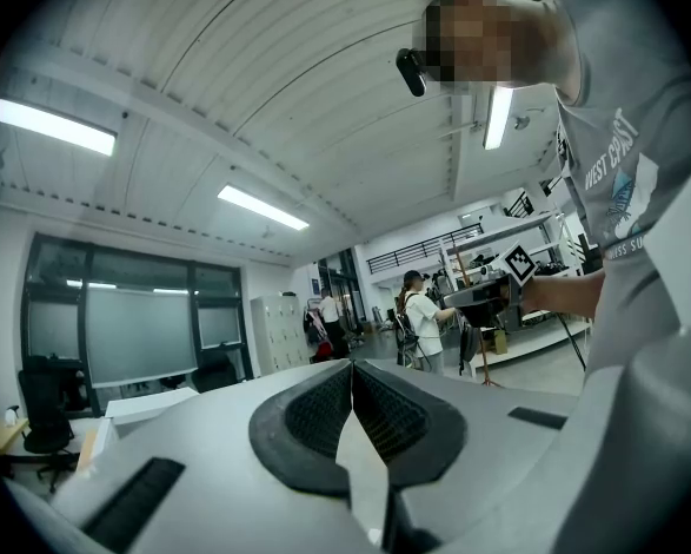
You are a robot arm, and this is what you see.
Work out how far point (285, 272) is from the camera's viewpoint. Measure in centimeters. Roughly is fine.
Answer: Around 422 centimeters.
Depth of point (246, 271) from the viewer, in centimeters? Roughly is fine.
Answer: Close to 327 centimeters.
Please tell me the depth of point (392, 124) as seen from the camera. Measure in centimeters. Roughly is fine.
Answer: Roughly 139 centimeters.
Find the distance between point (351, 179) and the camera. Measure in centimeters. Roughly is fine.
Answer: Close to 215 centimeters.
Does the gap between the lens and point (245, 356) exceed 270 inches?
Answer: no
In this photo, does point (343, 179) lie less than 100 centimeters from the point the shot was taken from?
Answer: no
